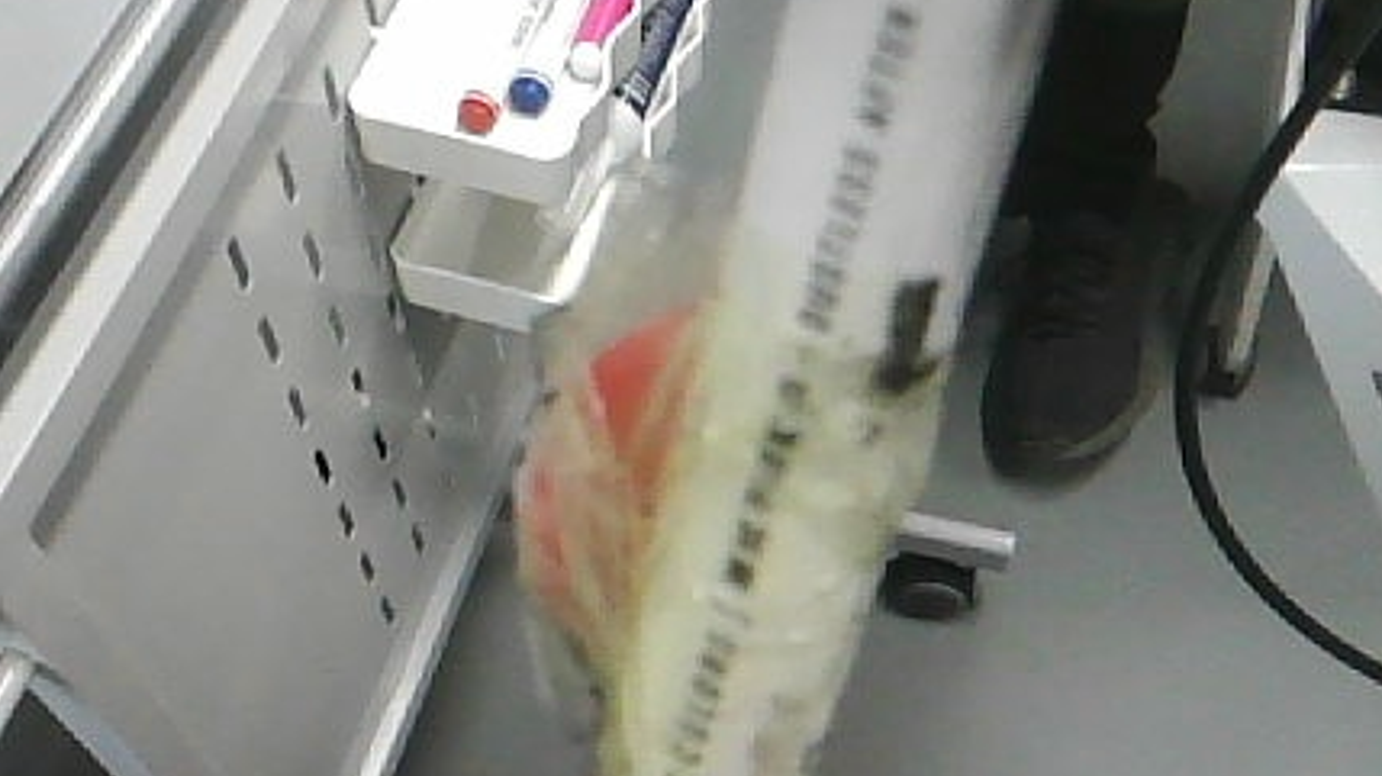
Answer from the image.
Report the longest visible dimension of the dark shoe seen at column 1061, row 400. (in mm) Answer: ~192 mm.
Estimate the distance from the camera to the dark shoe seen at column 1061, row 400. (in mm) Answer: ~1185 mm.
Would you mind estimating how wide the dark shoe seen at column 1061, row 400 is in mm? Answer: ~107 mm.
